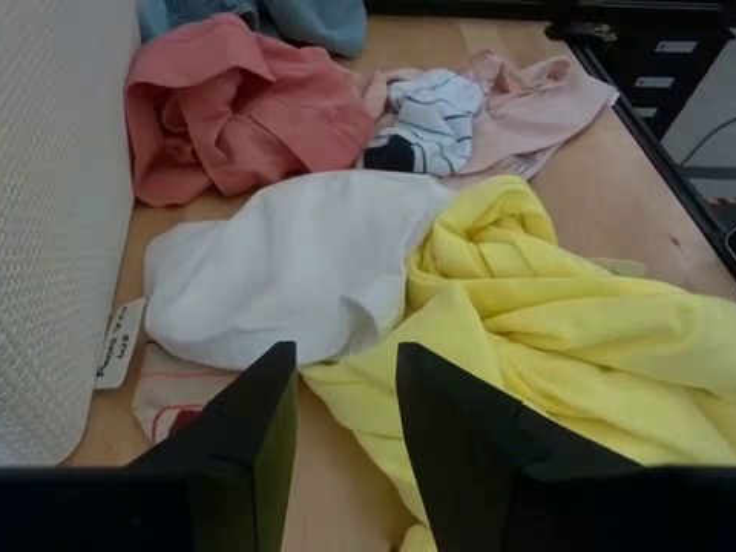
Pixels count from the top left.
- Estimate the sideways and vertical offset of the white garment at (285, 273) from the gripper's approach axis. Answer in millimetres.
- 21 millimetres to the left / 33 millimetres down.
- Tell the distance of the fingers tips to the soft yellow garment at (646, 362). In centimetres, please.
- ~13.5 centimetres.
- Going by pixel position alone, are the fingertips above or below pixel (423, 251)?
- Below.
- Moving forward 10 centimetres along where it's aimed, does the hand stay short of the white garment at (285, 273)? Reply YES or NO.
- YES.
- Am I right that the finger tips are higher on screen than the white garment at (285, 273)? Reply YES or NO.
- NO.
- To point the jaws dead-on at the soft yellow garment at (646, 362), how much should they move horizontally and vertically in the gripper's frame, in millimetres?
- 115 millimetres to the right / 34 millimetres down.
